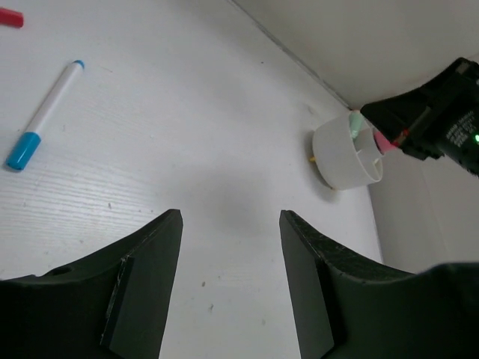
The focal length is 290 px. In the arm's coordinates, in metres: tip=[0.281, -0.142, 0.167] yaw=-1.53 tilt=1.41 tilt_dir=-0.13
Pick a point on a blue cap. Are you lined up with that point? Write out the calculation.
Blue cap: pixel (25, 149)
Spot straight below the gripper: (102, 260)
Error right in the image ≈ -0.078 m
Error up in the image ≈ 0.072 m
Image right, in the arm's axes = (cos(yaw), sin(yaw)) = (cos(-1.53), sin(-1.53)) = (0.041, -0.999)
Image up, in the arm's axes = (-sin(yaw), cos(yaw)) = (0.999, 0.041)
Move = error right * image right + error up * image up = -0.078 * (0.041, -0.999) + 0.072 * (0.999, 0.041) = (0.069, 0.081) m
New position = tip + move = (0.281, -0.142) + (0.069, 0.081) = (0.350, -0.061) m
Distance to move = sqrt(0.069^2 + 0.081^2) = 0.106 m
Lined up (within 0.02 m)? 0.106 >= 0.02, so no
